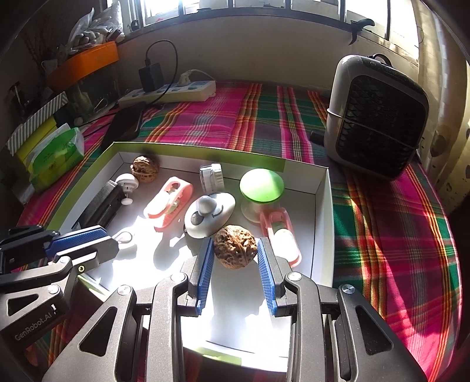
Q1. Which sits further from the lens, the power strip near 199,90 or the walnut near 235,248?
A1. The power strip.

